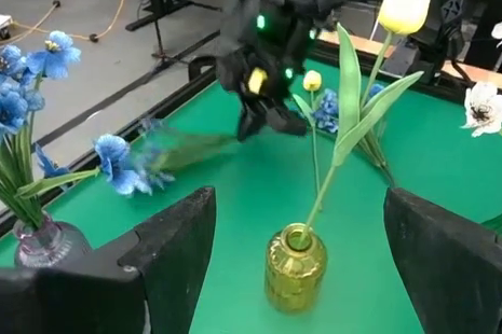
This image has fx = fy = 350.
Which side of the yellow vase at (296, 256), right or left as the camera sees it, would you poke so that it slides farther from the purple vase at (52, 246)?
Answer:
left
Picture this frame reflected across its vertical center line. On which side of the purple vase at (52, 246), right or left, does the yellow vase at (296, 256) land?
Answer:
left
